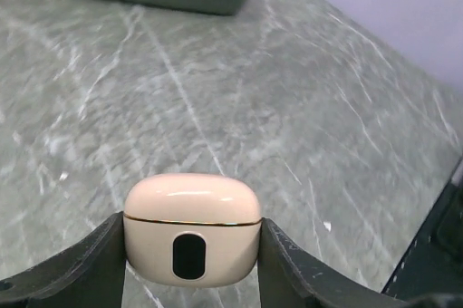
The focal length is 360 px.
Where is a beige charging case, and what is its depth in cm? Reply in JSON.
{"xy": [190, 224], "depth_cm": 12.9}
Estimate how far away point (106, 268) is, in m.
0.108
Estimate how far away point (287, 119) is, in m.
0.419
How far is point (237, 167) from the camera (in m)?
0.353
